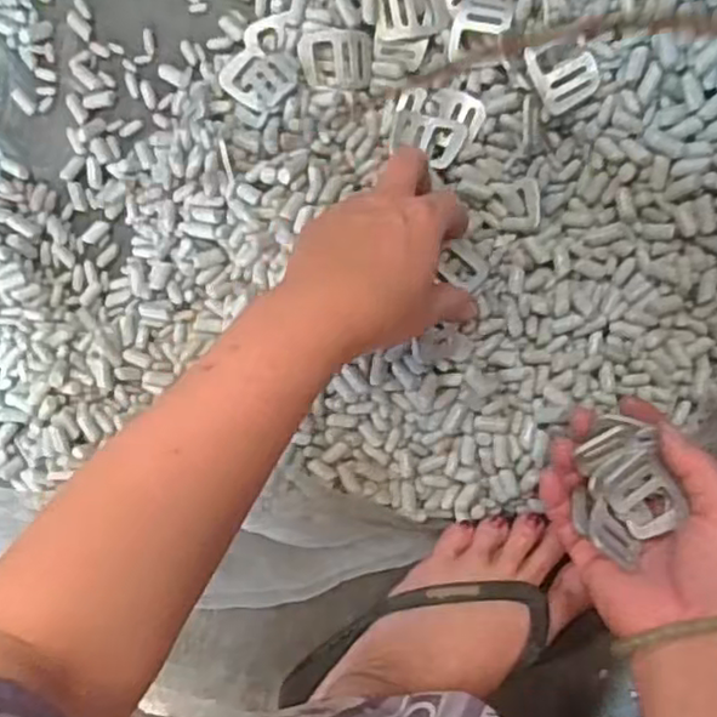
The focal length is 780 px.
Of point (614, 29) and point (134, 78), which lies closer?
point (614, 29)

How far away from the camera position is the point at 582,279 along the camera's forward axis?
0.481 m

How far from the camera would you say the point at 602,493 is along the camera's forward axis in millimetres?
392

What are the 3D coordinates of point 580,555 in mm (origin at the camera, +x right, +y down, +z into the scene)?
(118, 106, 412)

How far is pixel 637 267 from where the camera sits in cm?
46.9

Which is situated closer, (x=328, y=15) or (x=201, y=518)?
(x=201, y=518)

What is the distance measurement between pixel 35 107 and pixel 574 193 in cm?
35.3

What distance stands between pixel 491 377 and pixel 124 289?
0.250 metres

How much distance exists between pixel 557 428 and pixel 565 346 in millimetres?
50

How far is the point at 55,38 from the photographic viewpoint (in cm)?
53.0

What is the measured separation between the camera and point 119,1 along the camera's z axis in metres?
0.529

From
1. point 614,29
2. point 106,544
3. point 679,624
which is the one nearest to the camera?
point 106,544

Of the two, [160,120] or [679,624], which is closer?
[679,624]

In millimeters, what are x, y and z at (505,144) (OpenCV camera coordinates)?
(89, -127, 493)

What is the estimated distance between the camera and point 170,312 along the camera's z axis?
508mm

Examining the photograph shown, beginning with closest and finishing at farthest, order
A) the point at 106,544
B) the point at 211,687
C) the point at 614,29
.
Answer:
the point at 106,544 → the point at 614,29 → the point at 211,687

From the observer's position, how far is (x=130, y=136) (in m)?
0.522

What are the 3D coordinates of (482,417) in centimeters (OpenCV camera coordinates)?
(7.4, 3.7, 46.8)

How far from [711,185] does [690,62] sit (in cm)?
6.5

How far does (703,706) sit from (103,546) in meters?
0.264

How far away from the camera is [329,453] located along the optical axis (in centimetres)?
48.3

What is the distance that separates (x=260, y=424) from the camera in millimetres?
324

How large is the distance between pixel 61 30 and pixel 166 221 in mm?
149
